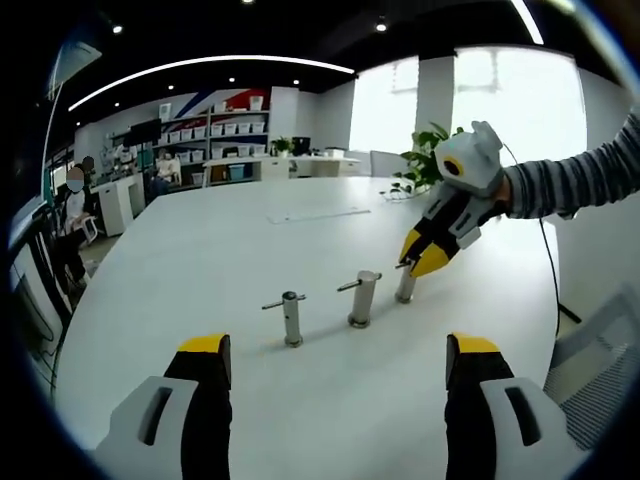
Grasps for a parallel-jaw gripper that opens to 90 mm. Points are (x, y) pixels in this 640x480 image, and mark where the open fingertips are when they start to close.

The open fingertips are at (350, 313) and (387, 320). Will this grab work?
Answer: No

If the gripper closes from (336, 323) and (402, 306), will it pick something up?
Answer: No

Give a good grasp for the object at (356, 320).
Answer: [[343, 283], [383, 316]]

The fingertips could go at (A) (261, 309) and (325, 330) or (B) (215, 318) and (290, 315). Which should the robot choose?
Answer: A

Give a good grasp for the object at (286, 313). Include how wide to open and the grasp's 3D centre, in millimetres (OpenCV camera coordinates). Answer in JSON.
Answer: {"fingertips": [[251, 312], [324, 332]], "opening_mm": 73, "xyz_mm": [-43, 71, 181]}

